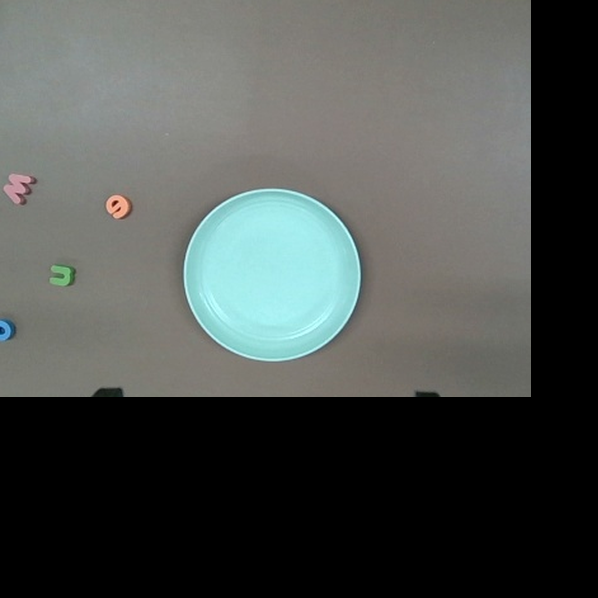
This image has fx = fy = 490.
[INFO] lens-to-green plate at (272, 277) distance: 22.3 inches
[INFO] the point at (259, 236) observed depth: 22.2 inches
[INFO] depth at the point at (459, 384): 21.9 inches
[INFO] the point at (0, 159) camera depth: 23.5 inches
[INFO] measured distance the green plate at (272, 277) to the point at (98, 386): 10.1 inches
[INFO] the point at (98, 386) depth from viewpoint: 23.8 inches
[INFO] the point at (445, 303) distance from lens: 21.8 inches
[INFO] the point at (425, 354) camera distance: 22.0 inches
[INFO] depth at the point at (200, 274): 22.4 inches
